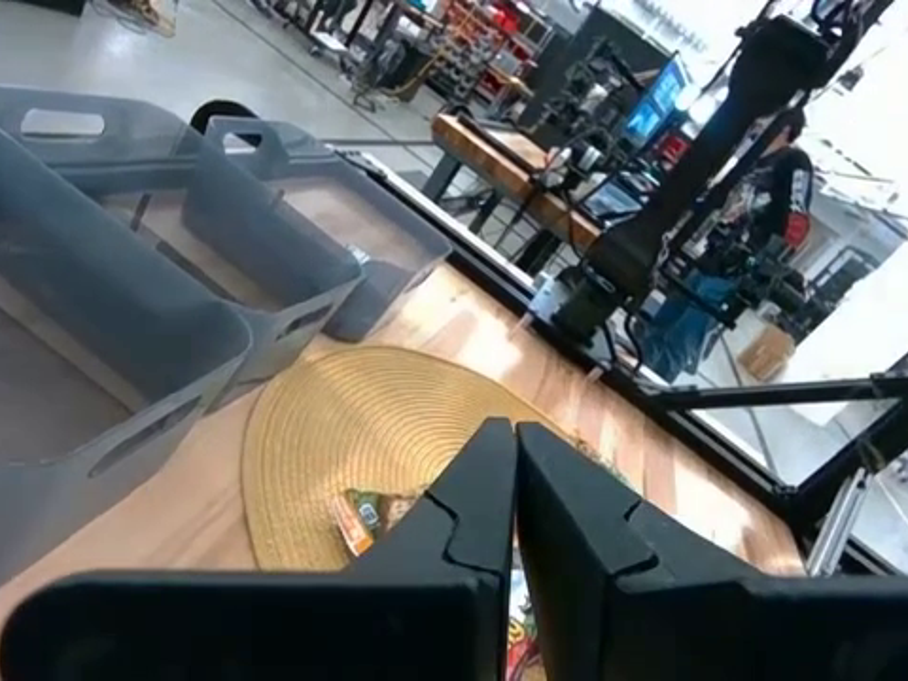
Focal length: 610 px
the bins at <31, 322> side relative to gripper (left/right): Left
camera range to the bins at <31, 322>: 0.317 m
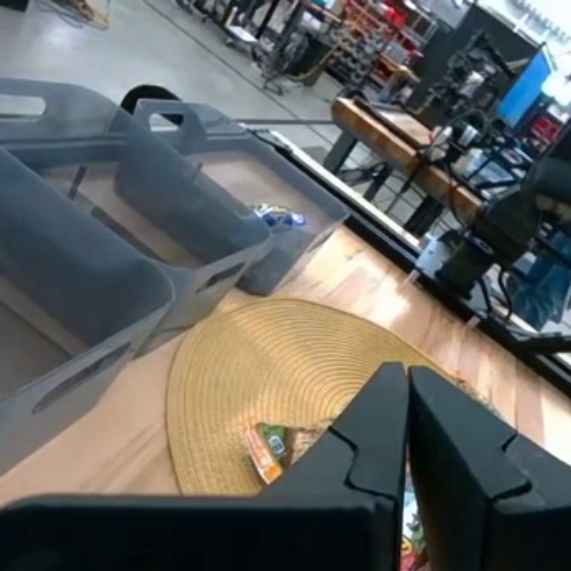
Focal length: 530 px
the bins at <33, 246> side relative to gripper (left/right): Left
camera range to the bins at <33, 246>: 0.307 m
